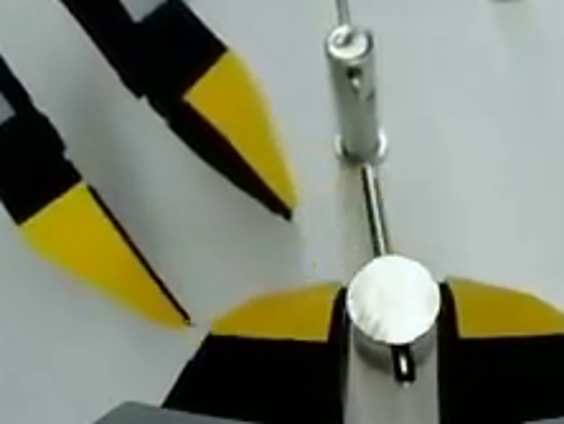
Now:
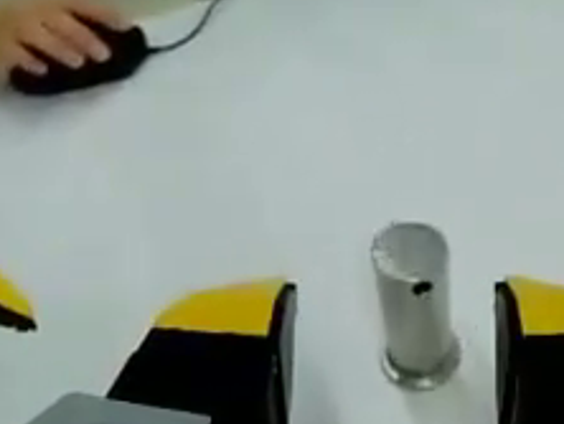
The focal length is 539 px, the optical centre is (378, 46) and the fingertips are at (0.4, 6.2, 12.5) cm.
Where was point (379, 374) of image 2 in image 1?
out of view
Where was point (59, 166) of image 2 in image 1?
out of view
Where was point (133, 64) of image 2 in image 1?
out of view
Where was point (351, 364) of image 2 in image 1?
out of view
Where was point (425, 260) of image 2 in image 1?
out of view
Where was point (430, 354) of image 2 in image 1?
out of view
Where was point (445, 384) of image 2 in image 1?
[520, 1]
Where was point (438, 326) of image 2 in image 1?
out of view
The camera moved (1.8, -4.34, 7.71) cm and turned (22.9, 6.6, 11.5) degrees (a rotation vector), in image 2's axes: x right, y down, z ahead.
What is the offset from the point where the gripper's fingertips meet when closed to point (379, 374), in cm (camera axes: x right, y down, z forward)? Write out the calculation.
Match in image 1: out of view, so can't triangulate
Depth ≈ 15.3 cm
Right of the camera ≈ 0.0 cm
Down from the camera ≈ 10.8 cm
From the fingertips = (right, down, depth) - fingertips = (0.0, 10.8, 15.3) - (0.4, 6.2, 12.5) = (-0.4, 4.6, 2.8) cm
Would the fingertips close on that exact spot? no
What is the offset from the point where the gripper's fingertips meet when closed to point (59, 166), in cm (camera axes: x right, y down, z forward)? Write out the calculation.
Match in image 1: out of view, so can't triangulate
Depth ≈ 25.4 cm
Right of the camera ≈ -17.6 cm
Down from the camera ≈ 6.6 cm
From the fingertips = (right, down, depth) - fingertips = (-17.6, 6.6, 25.4) - (0.4, 6.2, 12.5) = (-18.0, 0.4, 12.9) cm
Would the fingertips close on that exact spot? no
